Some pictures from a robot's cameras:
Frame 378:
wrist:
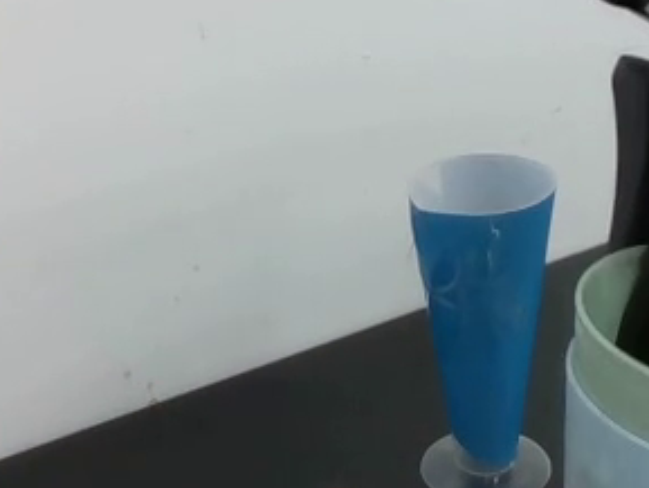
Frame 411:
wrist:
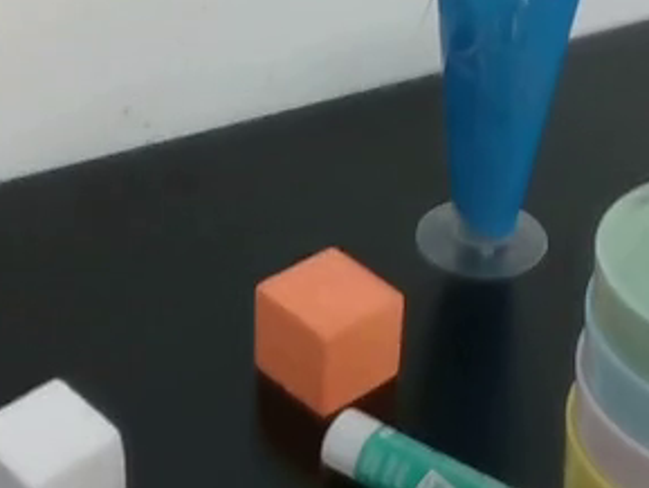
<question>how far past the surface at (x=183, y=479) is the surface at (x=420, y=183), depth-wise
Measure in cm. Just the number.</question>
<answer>16.1</answer>
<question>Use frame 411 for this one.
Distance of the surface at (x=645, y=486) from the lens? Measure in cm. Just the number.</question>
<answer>31.9</answer>
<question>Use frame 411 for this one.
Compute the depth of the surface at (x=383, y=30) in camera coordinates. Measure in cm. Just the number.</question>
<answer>67.0</answer>
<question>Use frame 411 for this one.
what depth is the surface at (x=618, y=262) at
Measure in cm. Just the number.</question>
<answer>32.7</answer>
